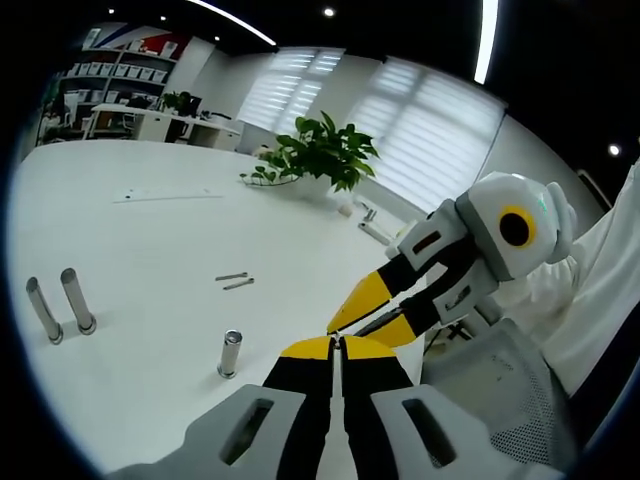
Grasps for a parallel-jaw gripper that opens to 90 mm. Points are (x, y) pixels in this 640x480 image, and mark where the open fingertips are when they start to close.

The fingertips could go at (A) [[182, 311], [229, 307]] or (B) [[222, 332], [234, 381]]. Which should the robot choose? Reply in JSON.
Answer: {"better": "B", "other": "misses"}

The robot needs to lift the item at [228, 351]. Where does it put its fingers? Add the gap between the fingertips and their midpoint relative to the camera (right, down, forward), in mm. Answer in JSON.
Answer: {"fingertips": [[209, 348], [248, 361]], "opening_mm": 35, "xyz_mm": [-87, 92, 143]}

